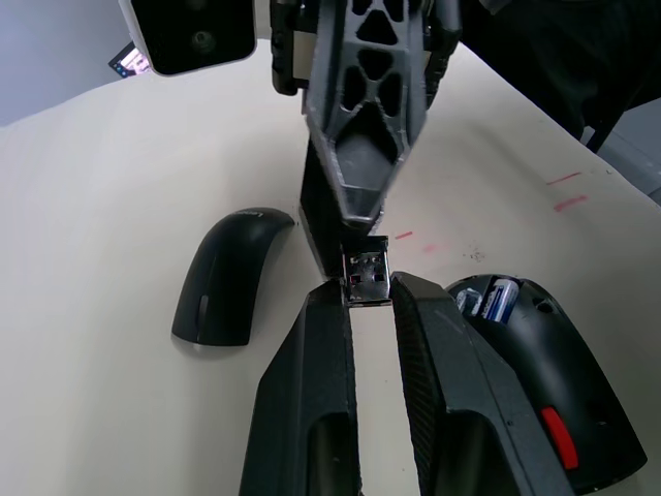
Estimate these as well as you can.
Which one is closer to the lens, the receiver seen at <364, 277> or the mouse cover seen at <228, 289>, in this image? It's the receiver.
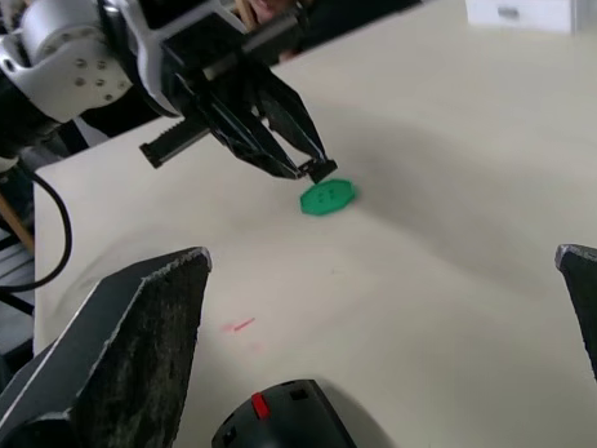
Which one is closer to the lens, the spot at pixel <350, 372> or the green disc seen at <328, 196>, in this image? It's the spot at pixel <350, 372>.
